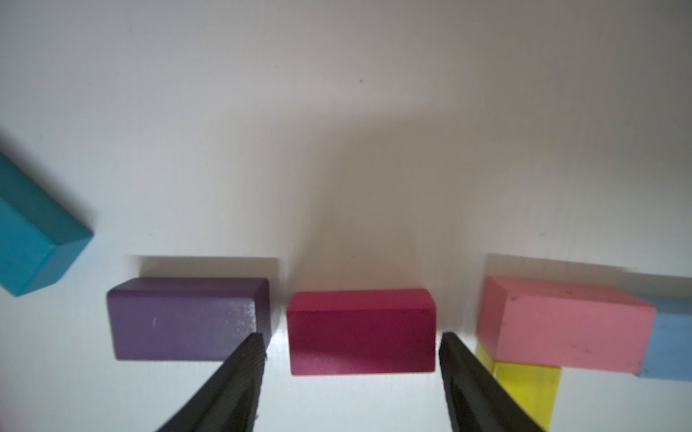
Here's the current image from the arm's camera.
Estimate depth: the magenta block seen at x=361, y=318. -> 9.4 centimeters
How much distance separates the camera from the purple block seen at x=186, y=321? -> 9.7 centimeters
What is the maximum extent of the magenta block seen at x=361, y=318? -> 5.8 centimeters
